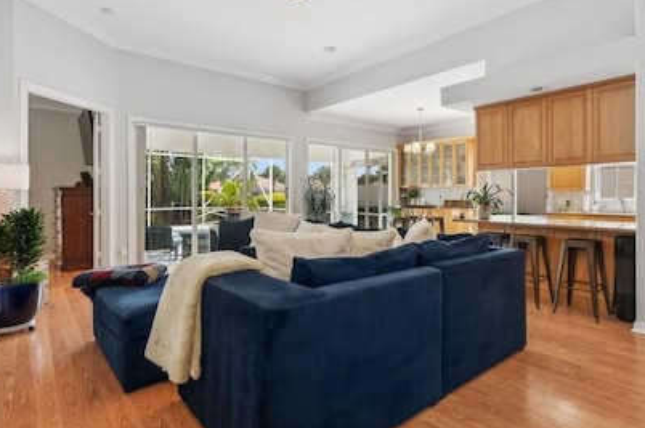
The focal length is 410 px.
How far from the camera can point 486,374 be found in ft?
8.18

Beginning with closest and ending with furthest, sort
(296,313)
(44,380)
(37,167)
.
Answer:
(296,313) < (44,380) < (37,167)

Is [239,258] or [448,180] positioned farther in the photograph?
[448,180]

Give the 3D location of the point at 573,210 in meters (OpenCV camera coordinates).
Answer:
(3.97, -0.05, 5.94)

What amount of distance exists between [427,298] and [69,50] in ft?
16.1

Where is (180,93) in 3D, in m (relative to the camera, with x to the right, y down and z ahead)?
(-1.95, -1.72, 6.11)

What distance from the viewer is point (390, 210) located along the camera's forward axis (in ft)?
29.0

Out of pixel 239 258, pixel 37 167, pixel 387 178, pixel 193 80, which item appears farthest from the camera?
pixel 387 178

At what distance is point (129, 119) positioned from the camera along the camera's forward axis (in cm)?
570

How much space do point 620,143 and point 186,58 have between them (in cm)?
557

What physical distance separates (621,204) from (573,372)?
417 cm

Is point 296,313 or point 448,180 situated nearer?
point 296,313

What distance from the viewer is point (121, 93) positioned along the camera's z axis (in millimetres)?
5653

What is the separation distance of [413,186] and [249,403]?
827 centimetres

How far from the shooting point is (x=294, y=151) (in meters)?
7.31

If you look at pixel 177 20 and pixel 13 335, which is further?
pixel 177 20

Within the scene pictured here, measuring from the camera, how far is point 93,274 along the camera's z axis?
3.12 metres

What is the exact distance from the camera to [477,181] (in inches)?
318

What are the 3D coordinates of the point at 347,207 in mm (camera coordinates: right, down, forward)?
(604, -142, 8725)

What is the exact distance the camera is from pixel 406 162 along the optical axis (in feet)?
31.0

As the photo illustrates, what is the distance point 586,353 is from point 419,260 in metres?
1.58

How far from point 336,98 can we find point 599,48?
4039 millimetres

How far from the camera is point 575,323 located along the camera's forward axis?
339 centimetres
